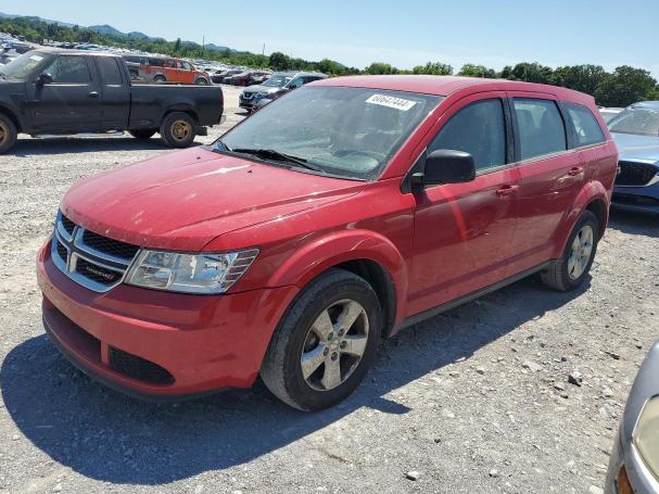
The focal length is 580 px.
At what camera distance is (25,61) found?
34.2ft

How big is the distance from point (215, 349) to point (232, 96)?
3017 centimetres

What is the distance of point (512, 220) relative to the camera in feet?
13.6

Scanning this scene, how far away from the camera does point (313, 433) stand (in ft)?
9.81

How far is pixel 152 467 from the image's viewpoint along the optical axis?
2.66 meters

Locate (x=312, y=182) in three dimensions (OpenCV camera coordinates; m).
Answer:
(-0.09, -0.35, 3.18)

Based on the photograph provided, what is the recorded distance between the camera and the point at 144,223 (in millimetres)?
2760

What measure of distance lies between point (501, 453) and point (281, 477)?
1130mm

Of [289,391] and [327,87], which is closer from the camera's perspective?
[289,391]

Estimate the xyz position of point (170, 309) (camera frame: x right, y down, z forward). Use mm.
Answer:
(-695, 276, 2564)

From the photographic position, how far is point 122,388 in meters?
2.71

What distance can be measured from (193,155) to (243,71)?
54.1 meters

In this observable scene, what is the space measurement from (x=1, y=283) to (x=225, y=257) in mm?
2725

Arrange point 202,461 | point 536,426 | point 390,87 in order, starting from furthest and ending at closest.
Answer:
point 390,87 > point 536,426 > point 202,461

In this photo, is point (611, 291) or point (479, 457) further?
point (611, 291)

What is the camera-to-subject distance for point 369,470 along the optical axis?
2750 mm

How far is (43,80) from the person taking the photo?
33.1 feet

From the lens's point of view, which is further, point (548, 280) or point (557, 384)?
point (548, 280)

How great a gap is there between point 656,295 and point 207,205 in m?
4.61

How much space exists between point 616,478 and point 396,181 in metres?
1.86

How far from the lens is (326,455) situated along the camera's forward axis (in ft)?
9.30

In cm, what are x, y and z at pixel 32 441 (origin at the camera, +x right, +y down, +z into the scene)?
(-141, 92, 277)

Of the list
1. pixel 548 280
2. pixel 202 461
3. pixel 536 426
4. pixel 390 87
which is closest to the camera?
pixel 202 461
